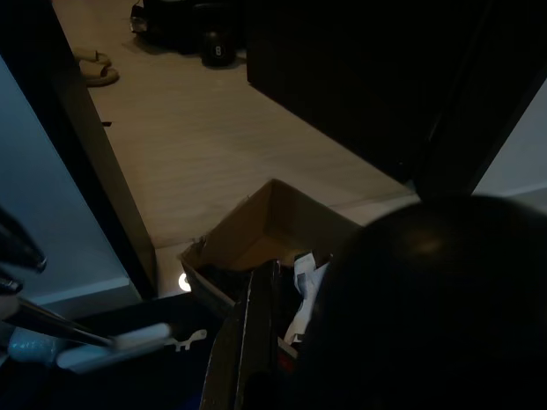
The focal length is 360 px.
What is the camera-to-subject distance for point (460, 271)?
0.079 meters

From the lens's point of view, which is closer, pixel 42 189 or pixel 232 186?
pixel 42 189

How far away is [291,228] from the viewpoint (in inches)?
31.44

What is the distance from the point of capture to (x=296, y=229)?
789mm

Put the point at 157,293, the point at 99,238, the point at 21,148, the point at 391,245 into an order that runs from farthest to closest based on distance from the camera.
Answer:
the point at 157,293 > the point at 99,238 > the point at 21,148 > the point at 391,245

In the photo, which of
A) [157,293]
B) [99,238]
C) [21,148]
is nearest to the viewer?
[21,148]

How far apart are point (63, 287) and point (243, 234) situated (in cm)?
34.0

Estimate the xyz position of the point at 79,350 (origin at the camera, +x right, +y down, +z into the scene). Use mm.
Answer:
(-330, 248, 605)

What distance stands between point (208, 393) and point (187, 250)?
54.6cm

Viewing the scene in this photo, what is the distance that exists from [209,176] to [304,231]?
34.3 centimetres

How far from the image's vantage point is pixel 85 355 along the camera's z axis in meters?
0.601

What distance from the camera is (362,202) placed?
0.931m

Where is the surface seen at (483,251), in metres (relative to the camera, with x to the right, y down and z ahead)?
(0.047, 0.010, 0.080)

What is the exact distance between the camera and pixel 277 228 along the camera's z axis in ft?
2.708

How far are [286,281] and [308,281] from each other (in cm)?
5.5

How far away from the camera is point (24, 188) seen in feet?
1.542

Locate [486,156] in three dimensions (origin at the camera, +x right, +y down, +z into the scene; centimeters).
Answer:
(44.2, -10.1, 73.3)

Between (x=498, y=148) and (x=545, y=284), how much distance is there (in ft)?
2.550

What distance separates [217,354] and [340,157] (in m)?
1.006

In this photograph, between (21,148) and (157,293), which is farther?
(157,293)

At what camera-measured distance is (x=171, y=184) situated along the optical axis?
954mm

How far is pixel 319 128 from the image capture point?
3.697 feet
